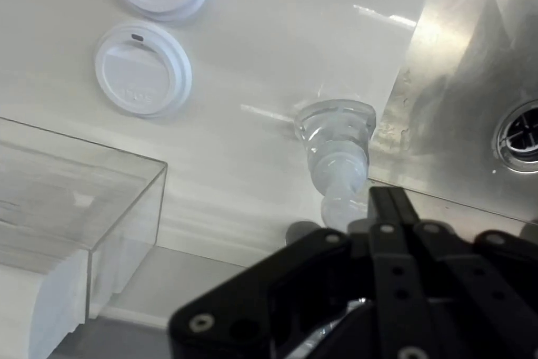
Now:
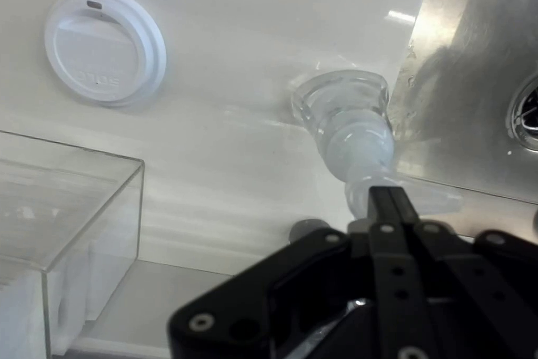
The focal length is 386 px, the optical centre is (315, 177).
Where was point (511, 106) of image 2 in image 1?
[497, 129]
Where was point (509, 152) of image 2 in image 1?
[494, 170]
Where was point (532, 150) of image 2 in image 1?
[515, 170]
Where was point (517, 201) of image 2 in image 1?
[503, 217]
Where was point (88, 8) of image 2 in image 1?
[132, 39]
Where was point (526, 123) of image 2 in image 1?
[512, 145]
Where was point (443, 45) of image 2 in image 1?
[436, 73]
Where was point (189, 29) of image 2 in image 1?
[212, 58]
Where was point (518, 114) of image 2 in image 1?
[503, 137]
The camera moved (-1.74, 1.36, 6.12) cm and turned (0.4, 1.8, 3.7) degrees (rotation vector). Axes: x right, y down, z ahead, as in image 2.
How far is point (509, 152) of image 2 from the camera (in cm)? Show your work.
In image 1: (494, 170)
Lens distortion: small
With the camera's turn undone = (494, 170) rotated by (-0.4, -1.8, -3.7) degrees = (479, 162)
Disparity in x = 479 - 509 = -30 px
Pixels from centre = 479 - 315 = 164 px
Depth = (focal length * move right - pixels from centre * move ahead) / disparity = (386 * (-1.74) - 164 * 6.12) / (-30) = (-671.64 - 1003.68) / (-30) = -1675.32 / (-30) = 55.8 cm
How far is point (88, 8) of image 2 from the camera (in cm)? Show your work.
In image 1: (132, 39)
Lens distortion: small
With the camera's turn undone = (132, 39) rotated by (-0.4, -1.8, -3.7) degrees = (109, 52)
Disparity in y = 52 - 8 = 44 px
Pixels from centre = 52 - 177 = -125 px
Depth = (focal length * move down - pixels from centre * move ahead) / disparity = (386 * 1.36 - (-125) * 6.12) / 44 = (524.96 - (-765)) / 44 = 1289.96 / 44 = 29.3 cm
